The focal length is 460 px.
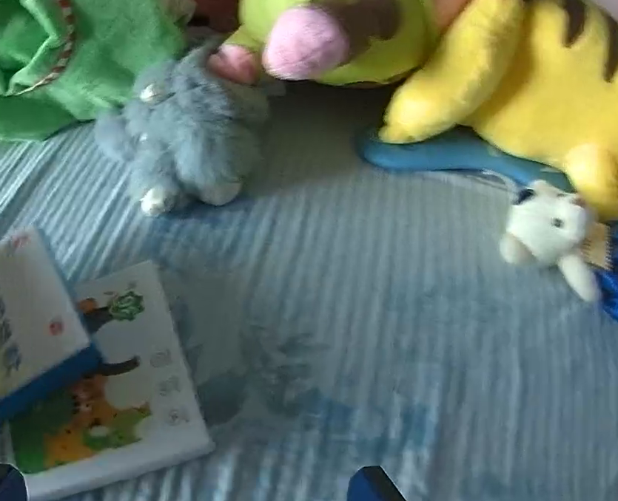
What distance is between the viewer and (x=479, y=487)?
0.176 meters

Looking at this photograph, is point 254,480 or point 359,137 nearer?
point 254,480

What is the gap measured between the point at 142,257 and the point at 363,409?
0.477ft

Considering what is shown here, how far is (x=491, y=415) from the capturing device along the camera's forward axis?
0.646 feet

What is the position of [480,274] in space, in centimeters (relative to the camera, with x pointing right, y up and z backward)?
(9.8, -0.9, -24.6)

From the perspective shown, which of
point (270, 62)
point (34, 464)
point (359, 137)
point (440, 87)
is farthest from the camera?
point (359, 137)

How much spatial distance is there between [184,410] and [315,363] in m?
0.065

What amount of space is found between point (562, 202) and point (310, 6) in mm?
162

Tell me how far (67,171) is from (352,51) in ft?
0.706

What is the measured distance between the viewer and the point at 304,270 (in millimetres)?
243

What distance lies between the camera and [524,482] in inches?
6.99

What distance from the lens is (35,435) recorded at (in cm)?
16.5

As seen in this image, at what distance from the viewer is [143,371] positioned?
18.9cm

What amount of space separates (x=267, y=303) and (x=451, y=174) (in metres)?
0.156

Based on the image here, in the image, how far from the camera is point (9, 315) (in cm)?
18.0

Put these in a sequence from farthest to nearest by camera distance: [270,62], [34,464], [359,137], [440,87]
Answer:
1. [359,137]
2. [440,87]
3. [270,62]
4. [34,464]

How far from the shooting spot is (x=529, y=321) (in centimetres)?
22.9

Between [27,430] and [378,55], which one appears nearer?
[27,430]

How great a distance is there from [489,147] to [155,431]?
0.887 ft

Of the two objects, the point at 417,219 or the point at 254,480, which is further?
the point at 417,219

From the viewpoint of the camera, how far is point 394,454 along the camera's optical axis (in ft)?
0.606

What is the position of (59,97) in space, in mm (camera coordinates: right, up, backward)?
(-175, 124, -292)

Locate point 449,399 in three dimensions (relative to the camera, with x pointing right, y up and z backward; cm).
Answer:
(6.9, -6.6, -20.1)
